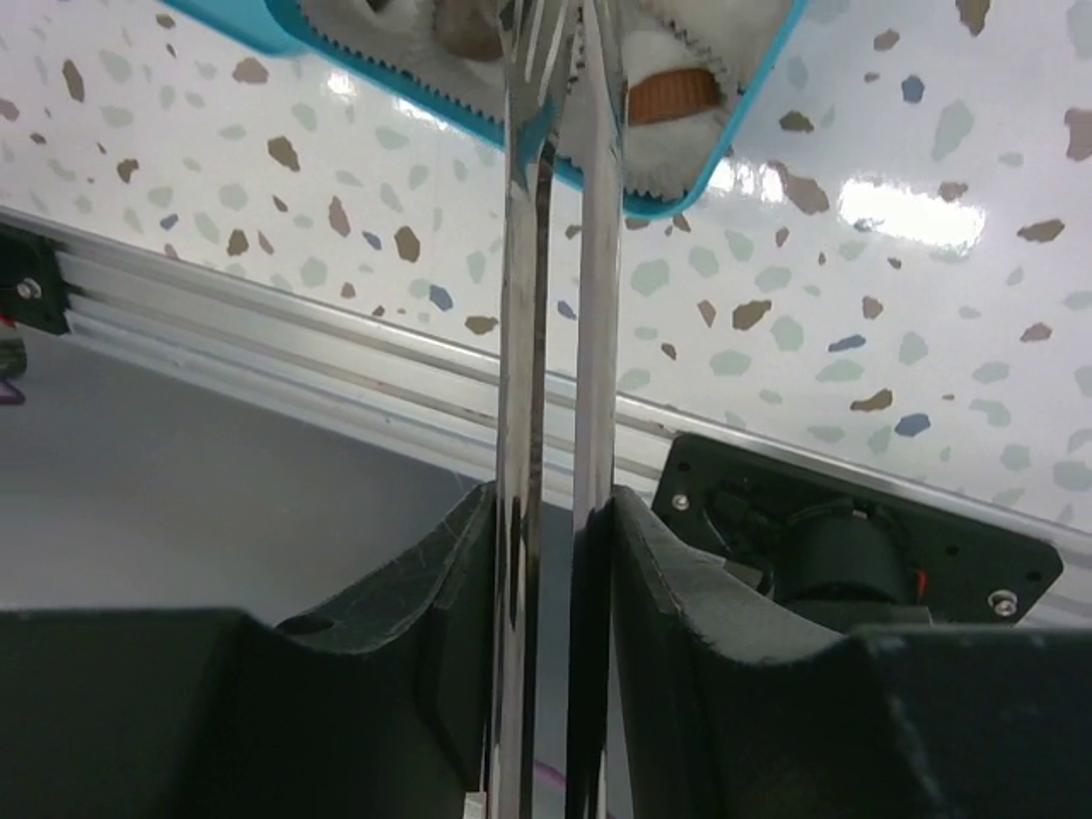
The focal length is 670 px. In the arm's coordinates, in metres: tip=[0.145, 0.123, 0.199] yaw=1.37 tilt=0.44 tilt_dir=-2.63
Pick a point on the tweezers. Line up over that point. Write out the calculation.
Tweezers: at (536, 26)
Where the gripper would land: (553, 500)
Error right in the picture ≈ -0.009 m
Error up in the picture ≈ 0.091 m
Picture right, in the arm's axes = (cos(yaw), sin(yaw)) = (cos(1.37), sin(1.37)) = (0.199, 0.980)
Picture up, in the arm's axes = (-sin(yaw), cos(yaw)) = (-0.980, 0.199)
Move = error right * picture right + error up * picture up = -0.009 * (0.199, 0.980) + 0.091 * (-0.980, 0.199) = (-0.091, 0.009) m
Target = tip + move = (0.145, 0.123) + (-0.091, 0.009) = (0.054, 0.132) m
Length of the move = sqrt((-0.091)^2 + 0.009^2) = 0.091 m
Already lined up (within 0.02 m)? 0.091 >= 0.02, so no
